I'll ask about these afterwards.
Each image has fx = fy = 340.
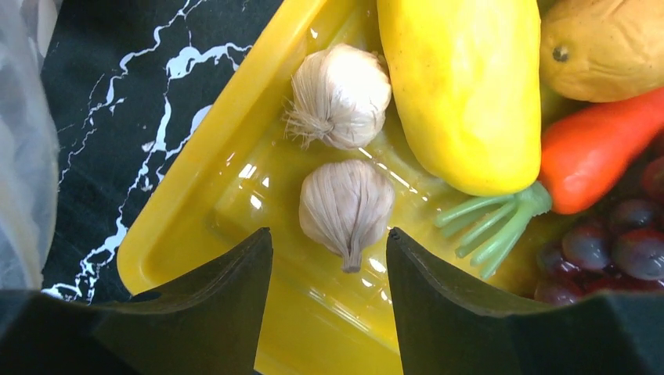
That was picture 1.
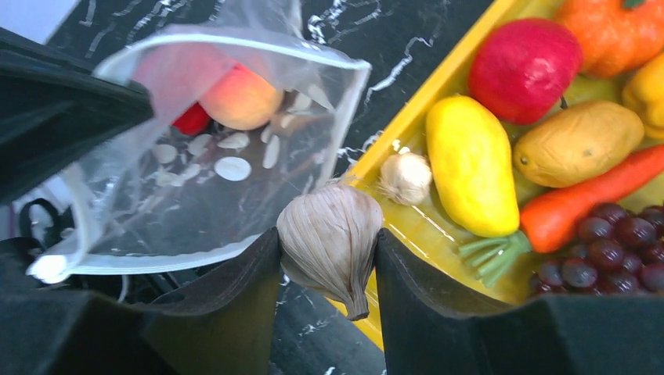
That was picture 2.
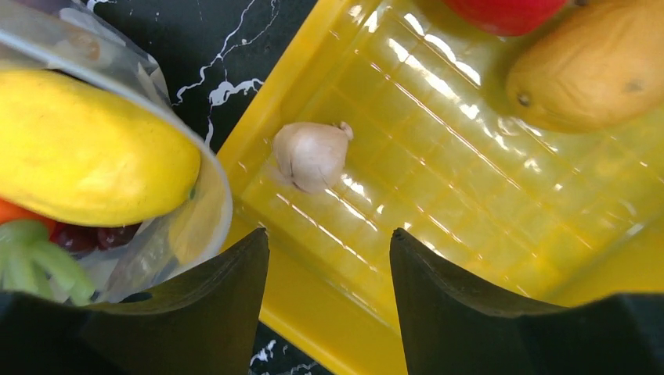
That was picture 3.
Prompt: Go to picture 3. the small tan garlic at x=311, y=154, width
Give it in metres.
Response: 0.041 m

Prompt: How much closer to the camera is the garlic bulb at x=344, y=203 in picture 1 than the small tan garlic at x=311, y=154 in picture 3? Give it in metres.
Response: 0.040 m

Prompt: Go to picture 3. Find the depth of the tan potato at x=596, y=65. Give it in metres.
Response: 0.143 m

